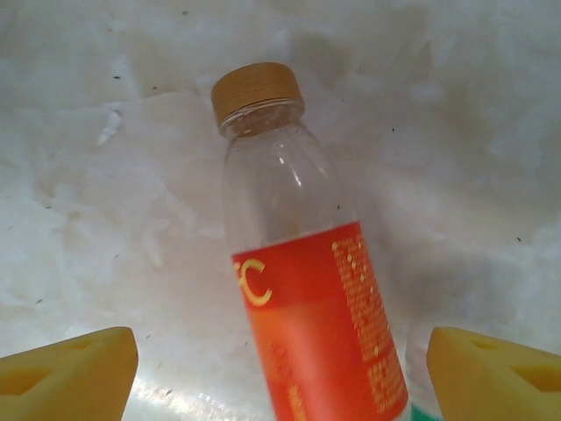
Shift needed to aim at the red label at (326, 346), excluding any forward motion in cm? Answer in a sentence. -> Aiming the tool tip at the red label at (326, 346) without moving forward requires 1.6cm right and 2.5cm down.
